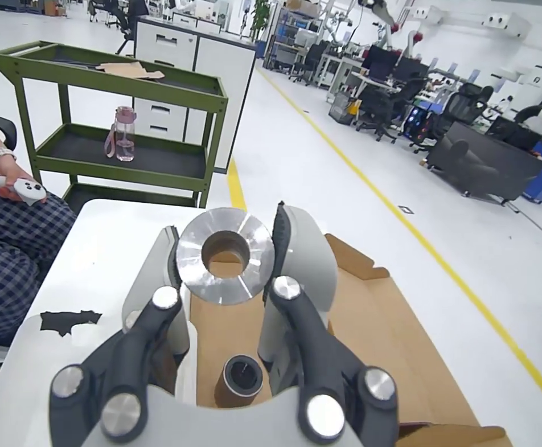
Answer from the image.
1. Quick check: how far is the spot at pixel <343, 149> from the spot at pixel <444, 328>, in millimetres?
2377 mm or so.
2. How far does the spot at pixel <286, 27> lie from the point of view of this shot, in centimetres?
566.5 cm from the camera.
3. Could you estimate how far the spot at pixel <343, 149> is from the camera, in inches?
It's roughly 133.0 in from the lens.
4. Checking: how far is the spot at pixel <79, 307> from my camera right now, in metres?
Approximately 0.394 m.
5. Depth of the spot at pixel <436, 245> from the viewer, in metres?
I'd estimate 2.171 m.
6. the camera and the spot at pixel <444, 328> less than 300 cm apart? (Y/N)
Y
